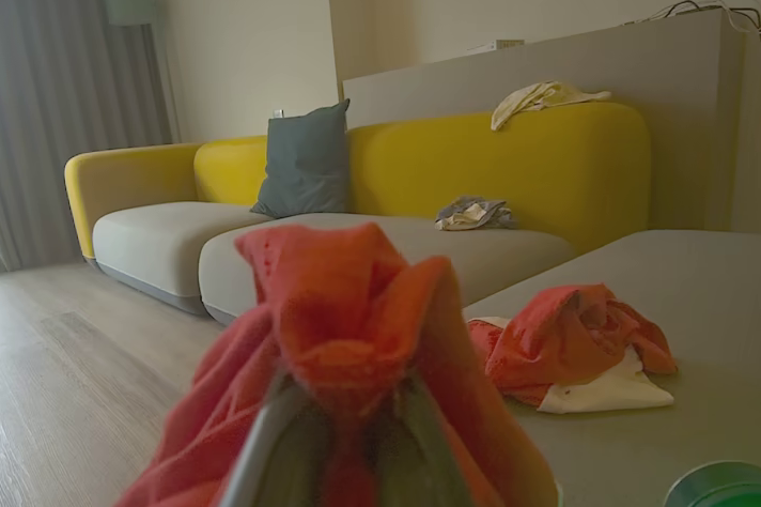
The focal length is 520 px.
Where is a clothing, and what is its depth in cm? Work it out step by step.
Position in the image: (562, 366)
Endpoints: (567, 285), (577, 411)
Apparent size = √((577 - 567)² + (411 - 285)²) = 126 px
True size ≈ 12.3 cm
Distance = focal length · true size / apparent size = 520 · 12.3 / 126 = 50.8 cm
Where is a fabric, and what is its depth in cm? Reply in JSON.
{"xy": [53, 72], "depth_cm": 299.2}
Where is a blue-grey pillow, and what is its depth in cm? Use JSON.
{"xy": [306, 186], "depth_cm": 184.2}
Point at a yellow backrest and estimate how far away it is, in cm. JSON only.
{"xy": [562, 163], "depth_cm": 128.7}
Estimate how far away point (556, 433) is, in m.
0.488
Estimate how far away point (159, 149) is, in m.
2.655
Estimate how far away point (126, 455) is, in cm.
113.8
